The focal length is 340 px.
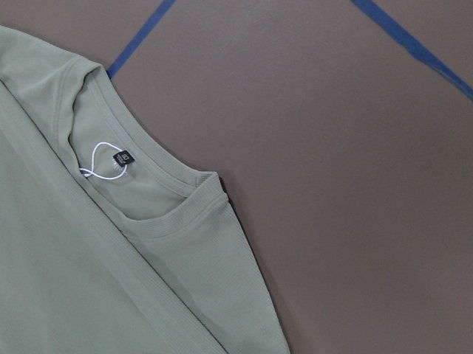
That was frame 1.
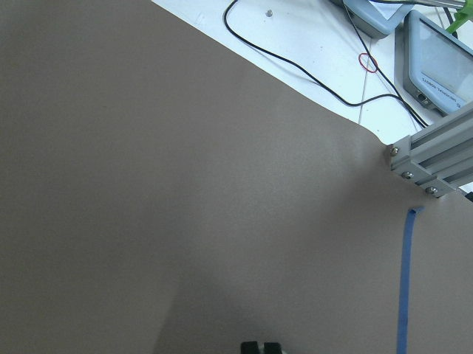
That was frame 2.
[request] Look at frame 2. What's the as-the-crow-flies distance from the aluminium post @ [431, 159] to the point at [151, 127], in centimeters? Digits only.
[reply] 24.8
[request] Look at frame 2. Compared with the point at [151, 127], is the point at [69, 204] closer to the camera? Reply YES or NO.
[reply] YES
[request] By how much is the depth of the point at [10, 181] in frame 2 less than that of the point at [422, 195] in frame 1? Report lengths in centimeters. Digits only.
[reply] 4.8
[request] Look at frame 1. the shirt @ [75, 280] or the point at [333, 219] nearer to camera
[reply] point at [333, 219]
